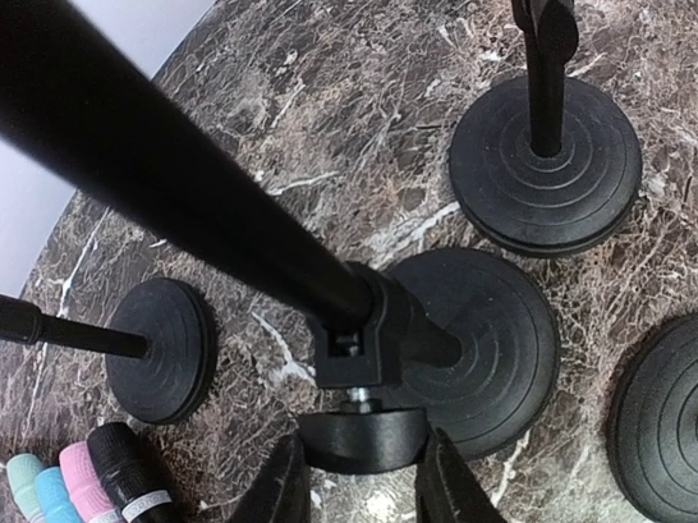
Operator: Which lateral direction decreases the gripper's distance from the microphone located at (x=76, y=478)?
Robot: left
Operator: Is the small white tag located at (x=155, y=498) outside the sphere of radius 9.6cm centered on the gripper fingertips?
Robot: yes
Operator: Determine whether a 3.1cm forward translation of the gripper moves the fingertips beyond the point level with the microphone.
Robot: no
